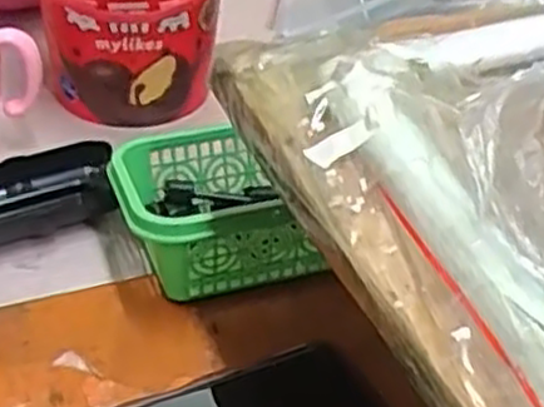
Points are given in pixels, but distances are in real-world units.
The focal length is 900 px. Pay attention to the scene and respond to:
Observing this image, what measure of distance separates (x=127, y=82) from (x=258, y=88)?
0.685 ft

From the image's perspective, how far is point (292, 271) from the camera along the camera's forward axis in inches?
18.59

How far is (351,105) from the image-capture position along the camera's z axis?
345 millimetres

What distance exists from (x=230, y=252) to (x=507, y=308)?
0.676ft

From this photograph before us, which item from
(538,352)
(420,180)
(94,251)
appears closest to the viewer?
(538,352)

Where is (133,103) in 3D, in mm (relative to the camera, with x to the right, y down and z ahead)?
(-89, -64, 576)

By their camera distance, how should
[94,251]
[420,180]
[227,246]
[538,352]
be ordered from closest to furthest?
1. [538,352]
2. [420,180]
3. [227,246]
4. [94,251]

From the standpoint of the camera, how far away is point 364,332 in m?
0.454

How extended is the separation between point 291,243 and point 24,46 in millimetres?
200

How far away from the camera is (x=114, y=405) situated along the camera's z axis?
15.86 inches

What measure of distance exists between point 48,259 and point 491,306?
291 mm

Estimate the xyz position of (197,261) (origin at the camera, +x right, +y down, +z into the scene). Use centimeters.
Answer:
(-3.7, 2.9, 44.4)

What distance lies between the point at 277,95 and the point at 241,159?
146 mm

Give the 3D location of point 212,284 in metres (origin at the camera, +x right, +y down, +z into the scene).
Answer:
(-0.031, 0.042, 0.461)

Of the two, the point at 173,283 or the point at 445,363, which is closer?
the point at 445,363

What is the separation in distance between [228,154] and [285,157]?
167 millimetres

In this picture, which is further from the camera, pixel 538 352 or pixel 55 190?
pixel 55 190

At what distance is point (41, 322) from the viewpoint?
44.8 centimetres

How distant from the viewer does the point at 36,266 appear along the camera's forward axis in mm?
482

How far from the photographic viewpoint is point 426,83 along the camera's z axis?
35.9 centimetres

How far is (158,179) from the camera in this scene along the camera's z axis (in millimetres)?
498

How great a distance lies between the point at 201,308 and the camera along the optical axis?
454 mm

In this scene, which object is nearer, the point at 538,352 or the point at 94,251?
the point at 538,352
